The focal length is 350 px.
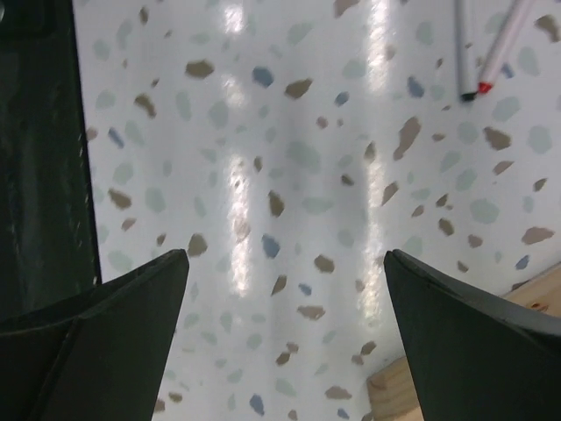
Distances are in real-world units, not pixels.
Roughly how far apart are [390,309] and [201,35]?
0.786 feet

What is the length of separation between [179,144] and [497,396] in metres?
0.236

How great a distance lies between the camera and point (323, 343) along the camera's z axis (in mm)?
268

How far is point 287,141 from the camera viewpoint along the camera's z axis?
244 millimetres

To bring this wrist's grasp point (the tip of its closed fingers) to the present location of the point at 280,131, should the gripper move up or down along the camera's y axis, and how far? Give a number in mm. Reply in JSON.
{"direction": "up", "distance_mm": 78}

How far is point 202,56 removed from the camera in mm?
240

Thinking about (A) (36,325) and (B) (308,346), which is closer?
(A) (36,325)

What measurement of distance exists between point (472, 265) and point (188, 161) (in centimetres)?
22.0

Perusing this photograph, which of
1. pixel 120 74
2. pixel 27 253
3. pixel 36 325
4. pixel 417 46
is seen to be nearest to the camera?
pixel 36 325

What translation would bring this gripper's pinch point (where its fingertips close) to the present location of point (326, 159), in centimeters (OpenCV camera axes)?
(2.9, -5.8, 9.5)

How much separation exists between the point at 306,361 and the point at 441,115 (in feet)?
0.682

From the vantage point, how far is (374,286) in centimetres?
25.6

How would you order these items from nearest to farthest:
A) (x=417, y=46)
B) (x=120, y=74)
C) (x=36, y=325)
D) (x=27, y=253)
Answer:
1. (x=36, y=325)
2. (x=417, y=46)
3. (x=120, y=74)
4. (x=27, y=253)

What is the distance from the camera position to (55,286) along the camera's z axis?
10.82 inches

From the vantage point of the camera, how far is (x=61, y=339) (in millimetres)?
69

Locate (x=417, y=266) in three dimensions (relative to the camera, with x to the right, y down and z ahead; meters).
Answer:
(0.044, 0.017, 0.117)

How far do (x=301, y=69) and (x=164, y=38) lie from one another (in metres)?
0.100

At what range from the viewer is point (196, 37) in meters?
0.238

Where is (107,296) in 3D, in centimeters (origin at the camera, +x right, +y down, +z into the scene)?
(-4.9, 2.2, 9.3)

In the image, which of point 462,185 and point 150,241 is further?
point 150,241

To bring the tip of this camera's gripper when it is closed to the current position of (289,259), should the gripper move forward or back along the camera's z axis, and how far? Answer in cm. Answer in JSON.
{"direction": "forward", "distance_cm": 10.9}

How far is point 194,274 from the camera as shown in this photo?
0.878 feet

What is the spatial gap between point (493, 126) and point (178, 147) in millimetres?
221

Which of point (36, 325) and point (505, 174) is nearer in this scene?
point (36, 325)

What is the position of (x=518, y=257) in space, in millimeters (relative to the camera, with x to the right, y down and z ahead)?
(165, 30, 243)

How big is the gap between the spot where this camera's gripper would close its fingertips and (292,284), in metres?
0.118

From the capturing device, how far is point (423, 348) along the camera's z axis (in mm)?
107
